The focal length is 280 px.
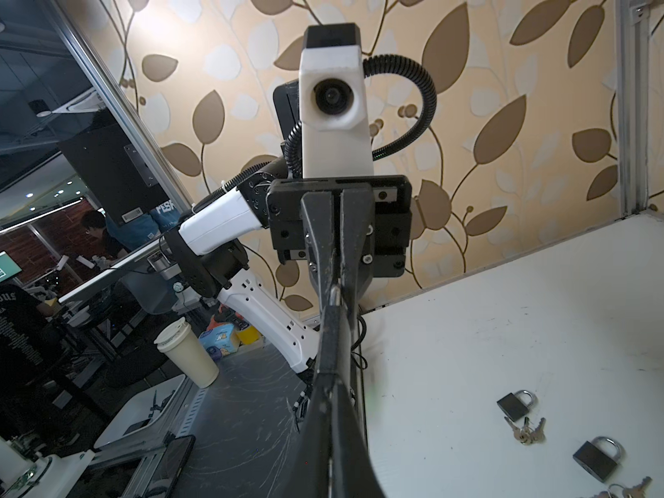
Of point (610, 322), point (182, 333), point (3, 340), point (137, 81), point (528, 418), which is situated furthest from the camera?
point (3, 340)

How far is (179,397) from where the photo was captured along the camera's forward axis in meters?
0.839

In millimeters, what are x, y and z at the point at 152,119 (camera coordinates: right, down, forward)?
(-430, -290, 659)

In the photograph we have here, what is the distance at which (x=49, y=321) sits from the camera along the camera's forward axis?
6.871ft

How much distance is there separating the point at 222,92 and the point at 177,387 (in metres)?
1.186

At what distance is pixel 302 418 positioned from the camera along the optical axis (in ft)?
1.936

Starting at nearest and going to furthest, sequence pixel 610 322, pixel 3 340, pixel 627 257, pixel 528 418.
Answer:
pixel 528 418 < pixel 610 322 < pixel 627 257 < pixel 3 340

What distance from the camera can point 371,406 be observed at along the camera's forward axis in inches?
21.79

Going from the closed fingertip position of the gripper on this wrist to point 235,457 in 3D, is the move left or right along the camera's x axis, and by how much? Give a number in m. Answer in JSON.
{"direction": "left", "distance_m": 0.201}

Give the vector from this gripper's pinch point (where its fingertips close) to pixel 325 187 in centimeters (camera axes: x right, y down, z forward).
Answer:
(-0.3, -8.6, 8.8)

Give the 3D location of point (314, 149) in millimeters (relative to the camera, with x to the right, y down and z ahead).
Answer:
(-11, -60, 178)

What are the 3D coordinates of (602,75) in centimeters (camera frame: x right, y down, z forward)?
(57.9, -35.0, 58.9)

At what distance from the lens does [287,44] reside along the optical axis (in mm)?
583

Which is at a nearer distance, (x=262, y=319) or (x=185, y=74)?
(x=262, y=319)

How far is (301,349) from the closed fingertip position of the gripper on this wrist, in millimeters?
418

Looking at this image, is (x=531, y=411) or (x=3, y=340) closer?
(x=531, y=411)

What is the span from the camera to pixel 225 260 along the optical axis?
18.85 inches

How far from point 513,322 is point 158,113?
2.927 feet

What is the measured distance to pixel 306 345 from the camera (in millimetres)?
501

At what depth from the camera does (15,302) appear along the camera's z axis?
1949 mm

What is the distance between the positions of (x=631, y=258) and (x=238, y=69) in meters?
0.897

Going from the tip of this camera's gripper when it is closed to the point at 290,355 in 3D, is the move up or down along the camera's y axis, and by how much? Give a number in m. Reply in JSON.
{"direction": "down", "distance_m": 0.126}

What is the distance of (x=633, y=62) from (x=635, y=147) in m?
0.169

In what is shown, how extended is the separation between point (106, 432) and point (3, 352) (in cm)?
134.0

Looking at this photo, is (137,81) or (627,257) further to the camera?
(137,81)

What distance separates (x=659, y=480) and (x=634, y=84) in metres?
0.667

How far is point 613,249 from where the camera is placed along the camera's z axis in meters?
0.597
